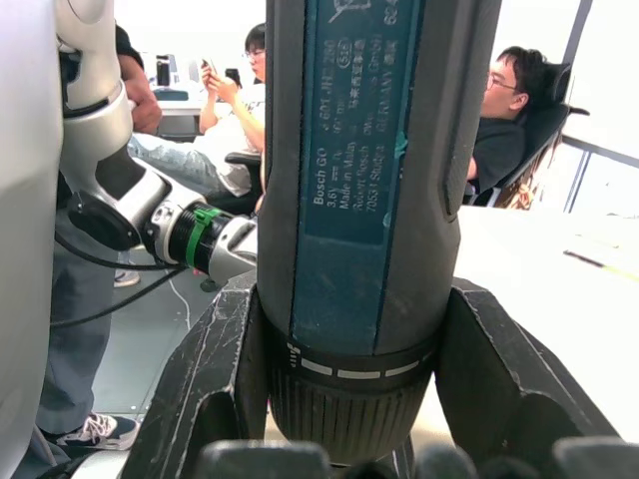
Distance from camera: which is greater, the pale table seen at column 538, row 299 or the spot at column 286, row 257? Return JSON.
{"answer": "pale table seen at column 538, row 299"}
distance from camera to the electric screwdriver seen at column 368, row 199? In millimeters, please. Return JSON.
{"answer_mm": 62}
Could you estimate how far the spot at column 372, row 235 is from the camera? In millimeters, please. Return JSON.
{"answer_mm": 63}
Find the depth of the spot at column 330, row 357. In millimeters, please. Return JSON.
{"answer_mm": 72}
